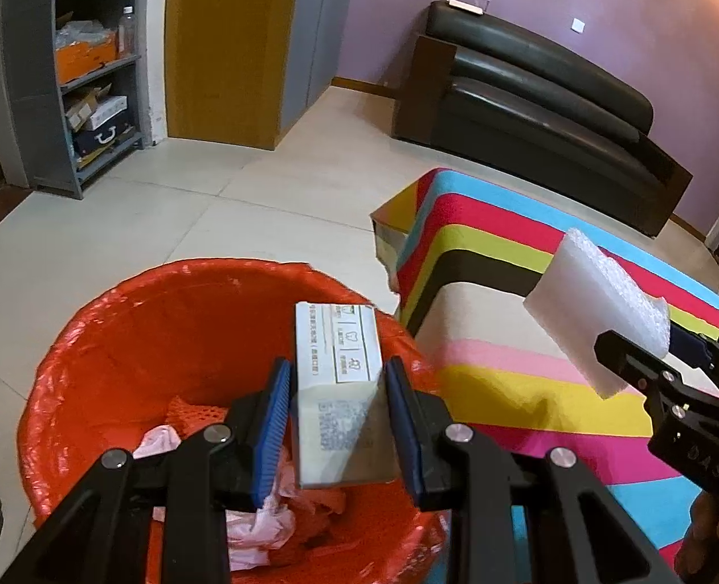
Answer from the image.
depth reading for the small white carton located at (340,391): 114 mm
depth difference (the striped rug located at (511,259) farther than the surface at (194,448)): 268 mm
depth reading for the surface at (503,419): 215 mm
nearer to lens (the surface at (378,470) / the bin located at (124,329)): the surface at (378,470)
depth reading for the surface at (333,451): 102 mm
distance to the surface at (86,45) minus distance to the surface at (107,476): 570 mm
